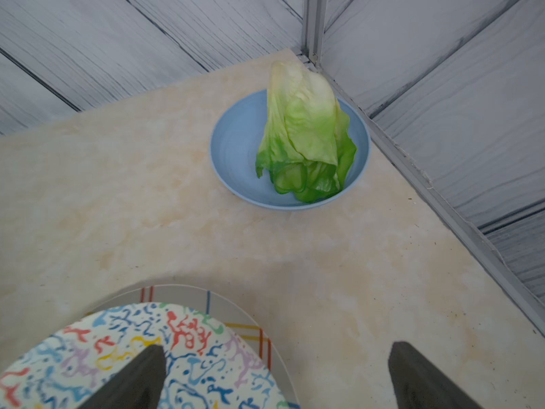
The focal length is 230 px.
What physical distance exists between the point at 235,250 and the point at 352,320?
0.130 m

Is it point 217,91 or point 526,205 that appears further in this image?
point 217,91

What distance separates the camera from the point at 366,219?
0.255 meters

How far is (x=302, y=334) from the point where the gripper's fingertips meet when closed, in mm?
123

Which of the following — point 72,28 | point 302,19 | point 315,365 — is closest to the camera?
point 315,365

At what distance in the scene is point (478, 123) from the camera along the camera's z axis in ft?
0.850

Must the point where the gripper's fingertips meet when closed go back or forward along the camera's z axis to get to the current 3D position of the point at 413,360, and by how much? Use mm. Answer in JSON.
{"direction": "back", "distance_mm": 19}

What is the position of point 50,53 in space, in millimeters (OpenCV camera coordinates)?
(-305, -193, 327)

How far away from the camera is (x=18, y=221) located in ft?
0.909

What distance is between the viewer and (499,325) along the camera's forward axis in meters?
0.196

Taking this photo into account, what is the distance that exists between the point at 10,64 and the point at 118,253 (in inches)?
11.73

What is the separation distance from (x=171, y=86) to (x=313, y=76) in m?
0.278

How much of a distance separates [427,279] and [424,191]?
4.50 inches

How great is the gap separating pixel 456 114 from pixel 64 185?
1.631ft

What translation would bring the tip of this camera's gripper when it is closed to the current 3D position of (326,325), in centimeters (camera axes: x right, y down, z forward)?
(4.8, 4.8, 11.0)

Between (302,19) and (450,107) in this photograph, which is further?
(302,19)

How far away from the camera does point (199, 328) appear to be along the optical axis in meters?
0.176

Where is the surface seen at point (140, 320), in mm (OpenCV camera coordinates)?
(-106, 88, 182)

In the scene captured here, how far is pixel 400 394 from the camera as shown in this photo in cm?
7.9

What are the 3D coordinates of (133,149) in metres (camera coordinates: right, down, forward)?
(-0.197, -0.072, 0.329)

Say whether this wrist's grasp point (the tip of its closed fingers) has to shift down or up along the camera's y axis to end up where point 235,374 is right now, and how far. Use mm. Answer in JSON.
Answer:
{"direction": "down", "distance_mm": 62}

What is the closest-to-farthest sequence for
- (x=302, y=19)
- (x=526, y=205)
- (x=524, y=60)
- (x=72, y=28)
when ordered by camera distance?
(x=524, y=60) → (x=526, y=205) → (x=72, y=28) → (x=302, y=19)

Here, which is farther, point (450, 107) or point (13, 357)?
point (450, 107)

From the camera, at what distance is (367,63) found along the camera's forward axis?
36.7 centimetres

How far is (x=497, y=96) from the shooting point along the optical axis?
0.777ft

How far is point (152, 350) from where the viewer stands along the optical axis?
3.35 inches

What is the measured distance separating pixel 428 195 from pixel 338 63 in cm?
26.8
